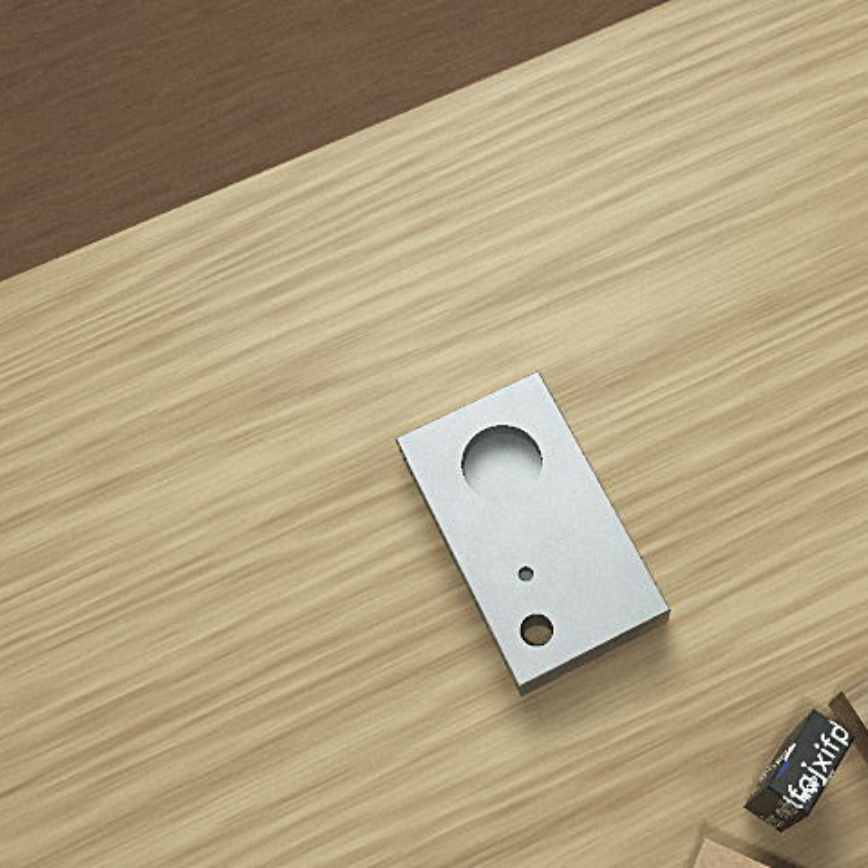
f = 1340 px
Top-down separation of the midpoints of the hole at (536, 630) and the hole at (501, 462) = 53mm
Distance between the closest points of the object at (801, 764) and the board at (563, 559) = 48mm
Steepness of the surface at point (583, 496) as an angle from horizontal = 0°
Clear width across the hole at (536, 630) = 10mm
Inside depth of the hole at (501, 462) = 7mm
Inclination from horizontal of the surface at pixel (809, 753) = 0°
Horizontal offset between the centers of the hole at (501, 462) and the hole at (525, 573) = 36mm
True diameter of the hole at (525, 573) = 5mm
